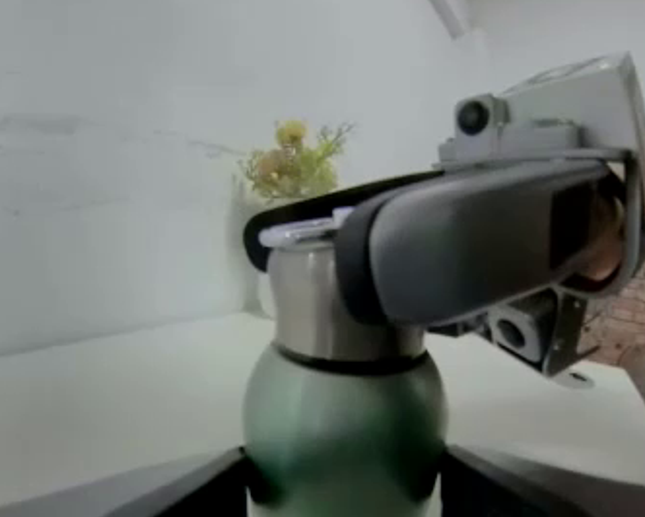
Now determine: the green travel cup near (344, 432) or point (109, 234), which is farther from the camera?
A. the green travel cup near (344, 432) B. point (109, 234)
B.
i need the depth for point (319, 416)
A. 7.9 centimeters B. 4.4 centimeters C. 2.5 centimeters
A.
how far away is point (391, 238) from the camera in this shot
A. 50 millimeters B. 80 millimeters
A.
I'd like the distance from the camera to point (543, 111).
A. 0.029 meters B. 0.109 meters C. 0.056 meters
B.
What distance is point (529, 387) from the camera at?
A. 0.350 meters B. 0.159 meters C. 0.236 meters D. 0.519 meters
C.
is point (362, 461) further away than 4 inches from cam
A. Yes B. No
B.
